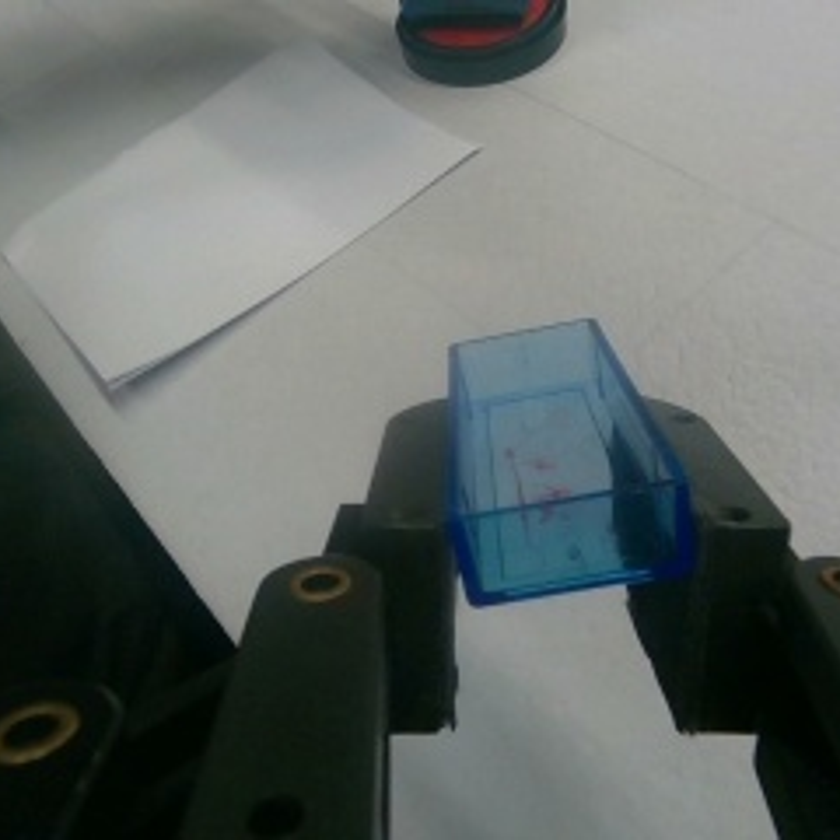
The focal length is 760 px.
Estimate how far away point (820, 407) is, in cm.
20.2
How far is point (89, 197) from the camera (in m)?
0.291
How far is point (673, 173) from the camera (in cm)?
25.7
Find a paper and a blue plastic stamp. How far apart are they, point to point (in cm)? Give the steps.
Paper: pixel (222, 208), depth ≈ 27.6 cm
Blue plastic stamp: pixel (568, 516), depth ≈ 7.8 cm
Offset in the image plane ≈ 13.3 cm
Depth offset = 27.6 − 7.8 = 19.8 cm
Total distance = √(offset in the image plane² + depth offset²) = √(13.3² + 19.8²) = 23.9 cm
